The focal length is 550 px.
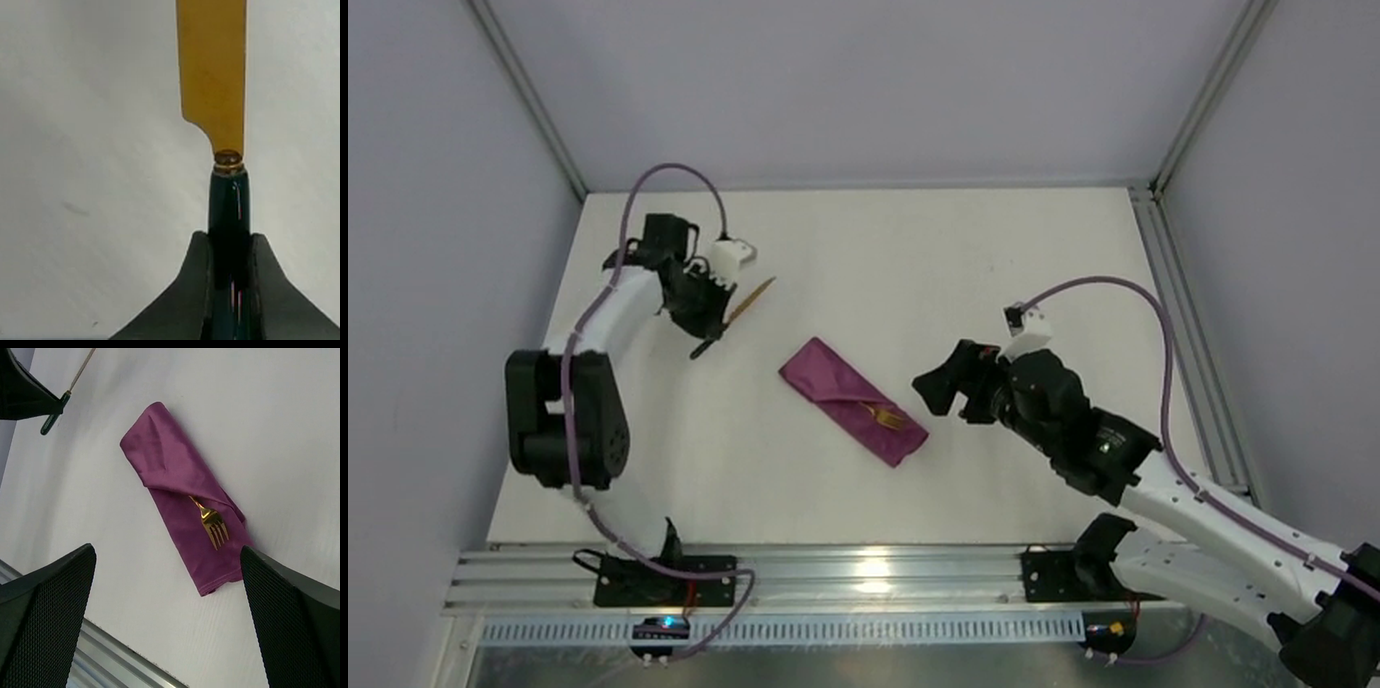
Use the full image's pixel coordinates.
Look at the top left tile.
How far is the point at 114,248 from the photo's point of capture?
0.235 m

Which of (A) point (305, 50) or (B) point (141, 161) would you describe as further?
(B) point (141, 161)

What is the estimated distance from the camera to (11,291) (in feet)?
0.808

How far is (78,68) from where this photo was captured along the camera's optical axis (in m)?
0.209

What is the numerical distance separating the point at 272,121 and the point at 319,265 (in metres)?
0.068

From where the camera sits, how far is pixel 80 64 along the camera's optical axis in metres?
0.209

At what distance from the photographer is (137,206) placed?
8.93 inches

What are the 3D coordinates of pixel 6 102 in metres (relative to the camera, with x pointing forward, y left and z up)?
(0.216, 0.061, 0.025)

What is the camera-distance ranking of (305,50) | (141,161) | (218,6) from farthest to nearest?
(141,161) > (305,50) > (218,6)

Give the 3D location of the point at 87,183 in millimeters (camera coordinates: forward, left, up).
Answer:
(225, 32, -5)

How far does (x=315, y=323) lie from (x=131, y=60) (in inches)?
5.62

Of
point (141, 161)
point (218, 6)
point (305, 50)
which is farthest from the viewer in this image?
point (141, 161)

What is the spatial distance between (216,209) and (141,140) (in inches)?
3.36

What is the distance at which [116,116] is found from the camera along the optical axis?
21.4 centimetres

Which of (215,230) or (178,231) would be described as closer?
(215,230)

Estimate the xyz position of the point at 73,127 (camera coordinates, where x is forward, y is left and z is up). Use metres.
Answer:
(0.217, 0.036, 0.016)

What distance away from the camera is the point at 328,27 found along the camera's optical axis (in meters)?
0.195

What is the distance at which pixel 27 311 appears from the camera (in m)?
0.249

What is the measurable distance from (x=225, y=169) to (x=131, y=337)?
6.3 centimetres

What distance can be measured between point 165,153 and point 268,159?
41 millimetres

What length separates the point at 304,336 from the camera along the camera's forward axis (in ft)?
0.256

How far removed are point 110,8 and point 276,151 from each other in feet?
0.267
